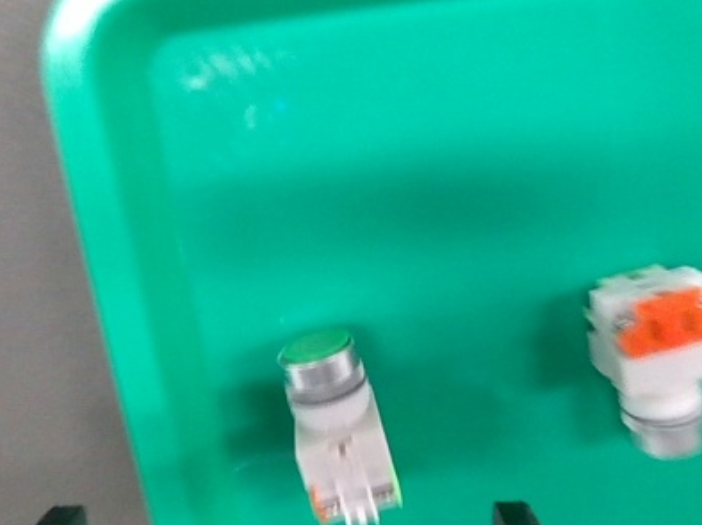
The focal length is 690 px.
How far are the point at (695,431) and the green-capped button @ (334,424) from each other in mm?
about 129mm
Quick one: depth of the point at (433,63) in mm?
about 230mm
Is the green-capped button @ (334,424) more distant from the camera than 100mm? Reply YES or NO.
YES
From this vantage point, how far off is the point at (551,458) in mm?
about 271mm
